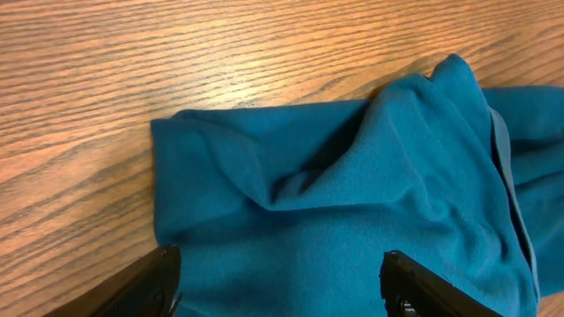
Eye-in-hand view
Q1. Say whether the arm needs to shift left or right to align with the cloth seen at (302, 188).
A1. right

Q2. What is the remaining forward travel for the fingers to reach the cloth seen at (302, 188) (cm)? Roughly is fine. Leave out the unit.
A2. 8

